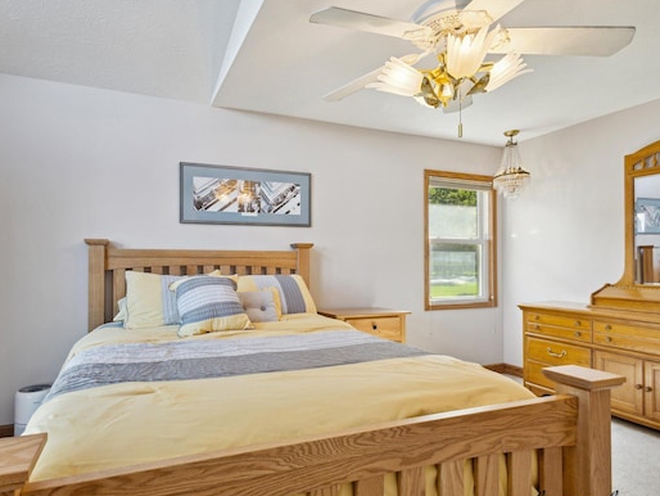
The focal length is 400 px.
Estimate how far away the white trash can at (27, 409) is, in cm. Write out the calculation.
Edge pixels: (48, 383), (14, 435)
Physical span ≈ 37.2 cm
Apparent span = sqrt((48 - 14)^2 + (435 - 383)^2) = 62 px
Distance = focal length * physical span / apparent span = 400 * 37.2 / 62 = 240.0 cm
